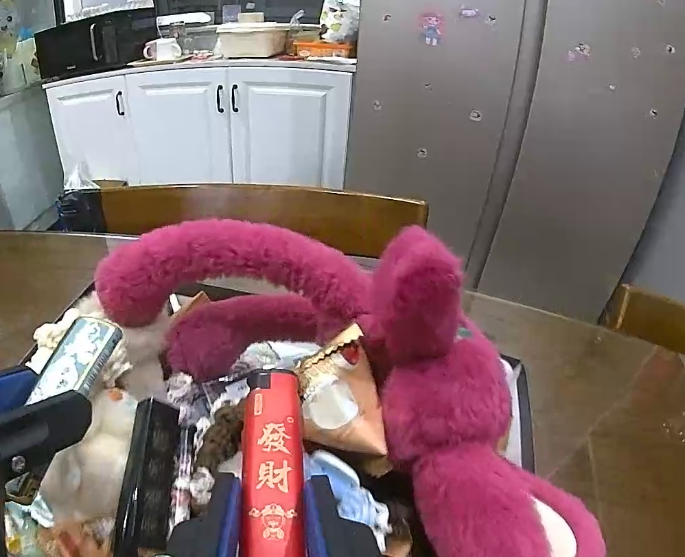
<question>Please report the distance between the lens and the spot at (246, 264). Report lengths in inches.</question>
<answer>Maybe 7.0 inches.</answer>
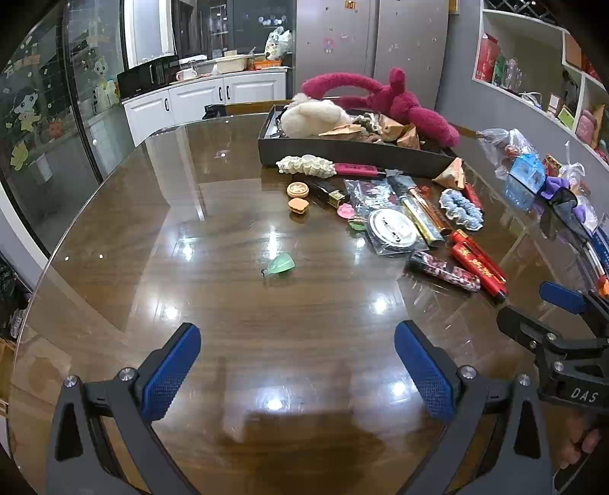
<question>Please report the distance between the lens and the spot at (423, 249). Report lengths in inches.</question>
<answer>Maybe 8.1 inches.</answer>
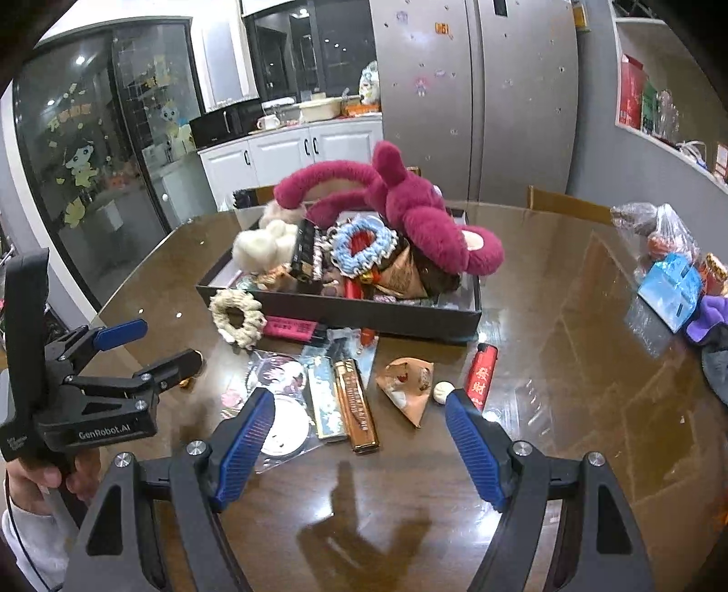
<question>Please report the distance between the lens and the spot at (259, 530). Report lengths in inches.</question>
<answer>Maybe 6.0 inches.</answer>
